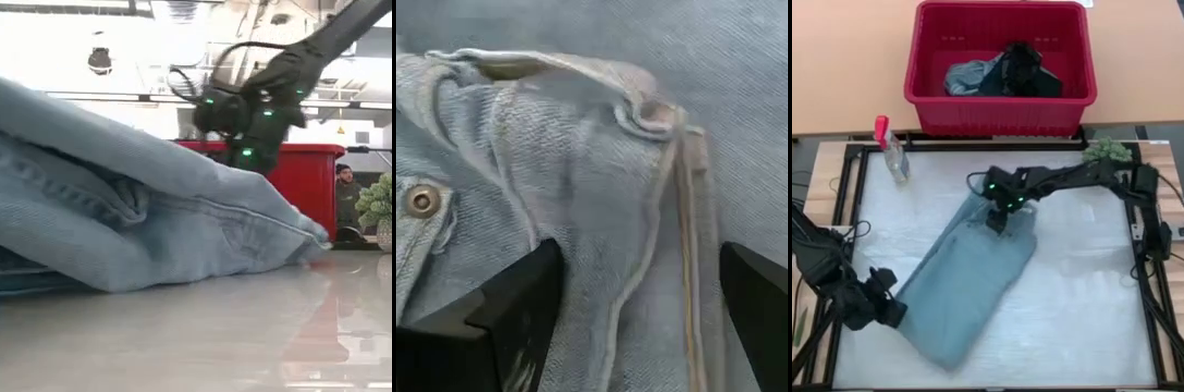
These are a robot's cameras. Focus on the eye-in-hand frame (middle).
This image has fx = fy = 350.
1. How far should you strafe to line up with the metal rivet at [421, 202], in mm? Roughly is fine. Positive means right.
-69
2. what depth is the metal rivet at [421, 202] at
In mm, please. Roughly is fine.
110
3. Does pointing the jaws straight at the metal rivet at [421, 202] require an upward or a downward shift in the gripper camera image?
up
